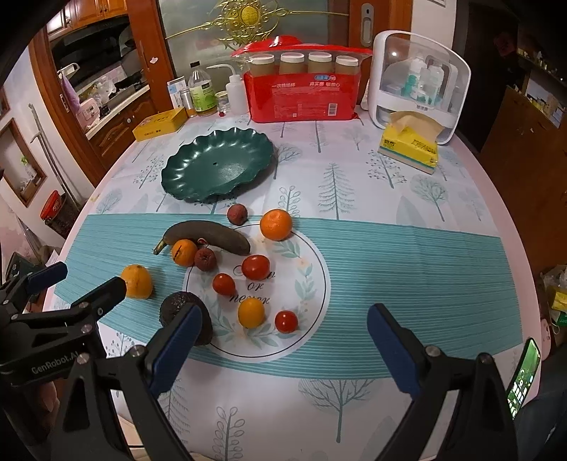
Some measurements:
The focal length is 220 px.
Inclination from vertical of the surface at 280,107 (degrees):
10°
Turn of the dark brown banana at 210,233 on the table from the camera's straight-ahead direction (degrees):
84°
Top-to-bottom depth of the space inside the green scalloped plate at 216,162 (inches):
0.7 inches
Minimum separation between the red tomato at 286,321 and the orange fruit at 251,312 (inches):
0.6 inches
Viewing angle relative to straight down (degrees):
35°
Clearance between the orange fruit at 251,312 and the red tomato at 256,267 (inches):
1.1 inches
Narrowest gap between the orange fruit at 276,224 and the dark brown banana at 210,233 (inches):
0.9 inches
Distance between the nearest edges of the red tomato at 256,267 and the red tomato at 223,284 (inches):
0.6 inches
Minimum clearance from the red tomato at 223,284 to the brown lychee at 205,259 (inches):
0.8 inches
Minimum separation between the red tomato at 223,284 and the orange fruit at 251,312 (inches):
1.0 inches
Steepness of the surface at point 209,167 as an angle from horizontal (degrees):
0°
